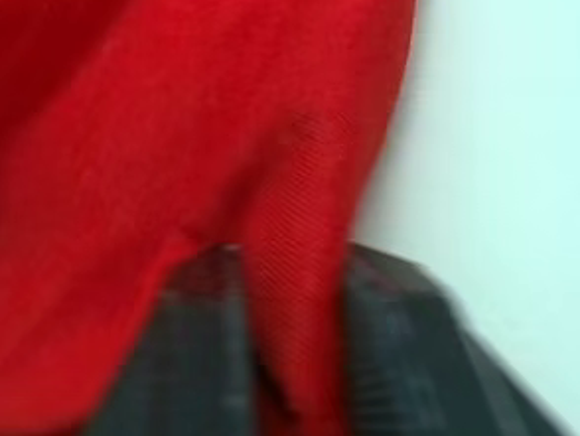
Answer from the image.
Prompt: Estimate the true distance between point (306, 425) and point (559, 279). Round it.
Response: It's about 4 cm.

Prompt: From the camera, how far is point (265, 190)? Round it.
Response: 10 cm or so.

Prompt: Point (377, 407) and point (26, 383): which of them is farther from the lens?
Response: Point (26, 383) lies farther out.

